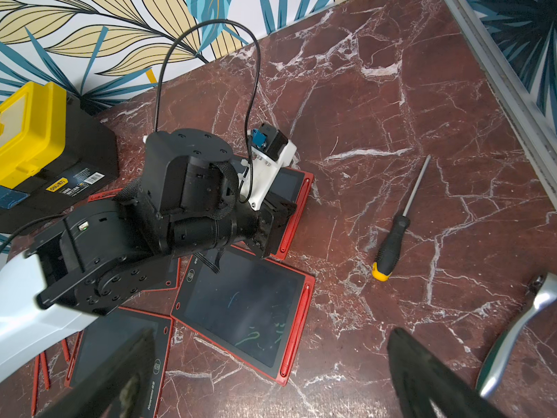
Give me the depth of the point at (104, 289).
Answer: about 7.1 in
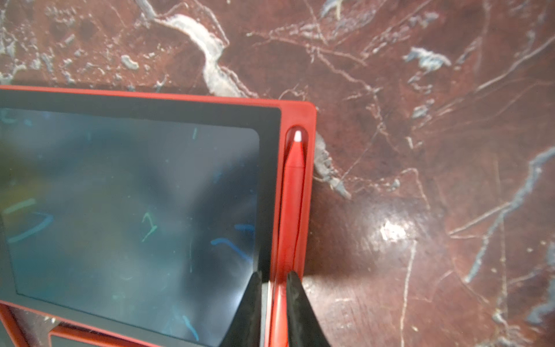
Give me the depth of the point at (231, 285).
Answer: about 4.1 in
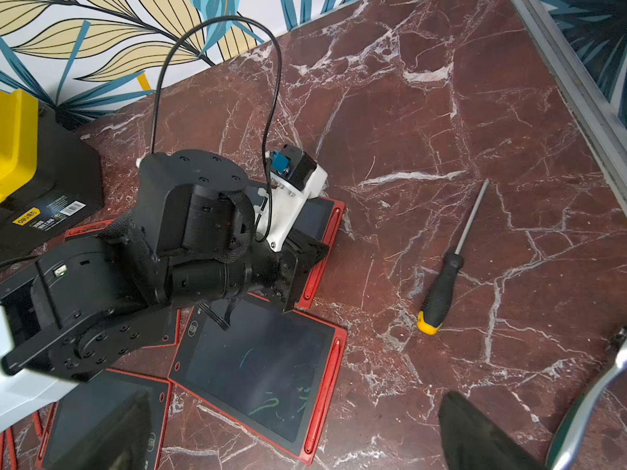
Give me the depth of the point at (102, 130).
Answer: about 24.0 in
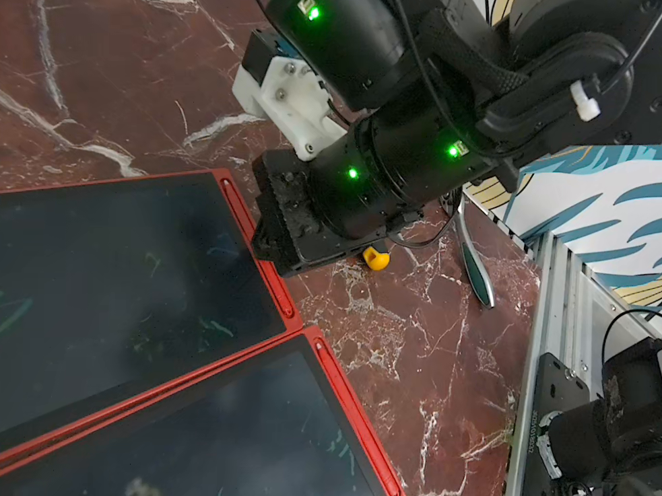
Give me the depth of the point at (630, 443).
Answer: about 12.6 in
